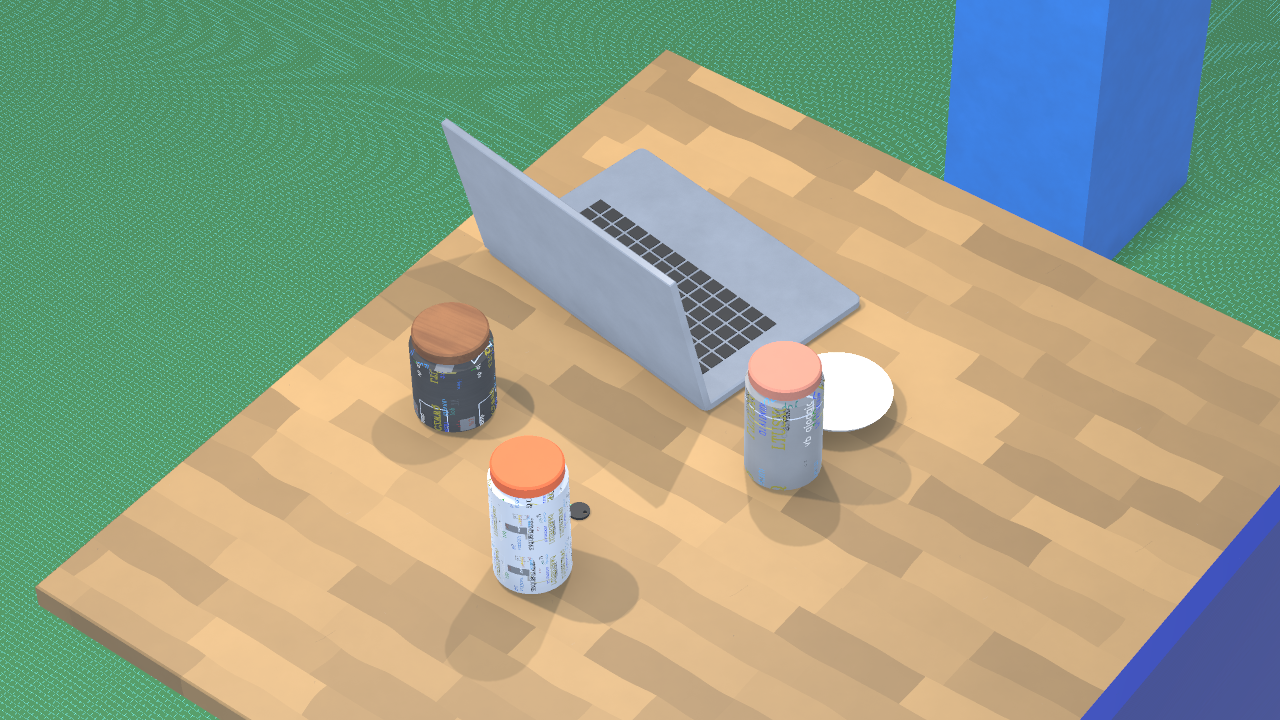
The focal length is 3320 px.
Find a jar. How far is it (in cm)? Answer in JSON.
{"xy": [530, 515], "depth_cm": 305.4}
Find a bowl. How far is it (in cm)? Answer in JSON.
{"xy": [853, 391], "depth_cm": 331.9}
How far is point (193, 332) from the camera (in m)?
4.624
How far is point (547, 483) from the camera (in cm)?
303.8
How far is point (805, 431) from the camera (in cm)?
317.2
